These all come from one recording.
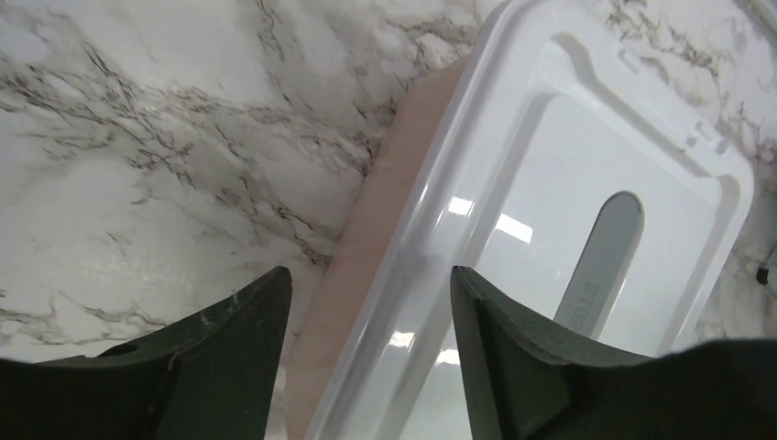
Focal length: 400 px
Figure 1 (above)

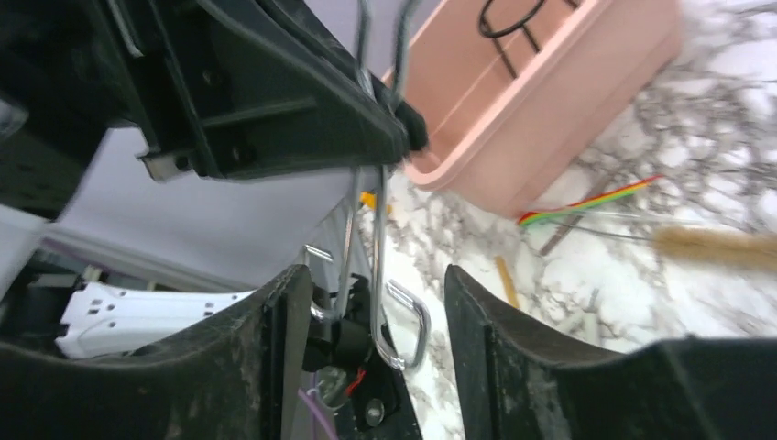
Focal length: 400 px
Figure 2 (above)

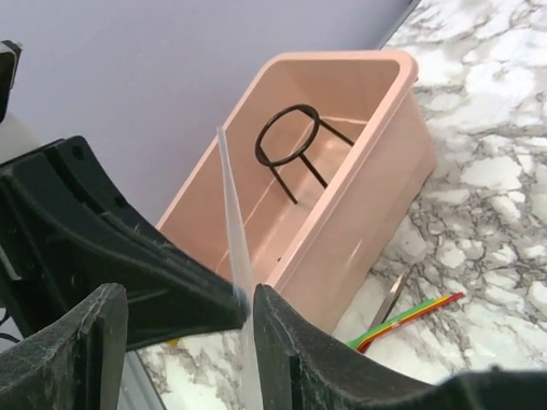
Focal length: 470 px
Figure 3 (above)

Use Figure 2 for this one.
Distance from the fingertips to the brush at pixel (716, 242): thirty centimetres.
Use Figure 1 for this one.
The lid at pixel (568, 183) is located ten centimetres from the end effector's fingertips.
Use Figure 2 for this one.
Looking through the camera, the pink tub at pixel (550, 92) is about thirty-three centimetres away.
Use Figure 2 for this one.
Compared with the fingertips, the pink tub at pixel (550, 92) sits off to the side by fourteen centimetres to the right.
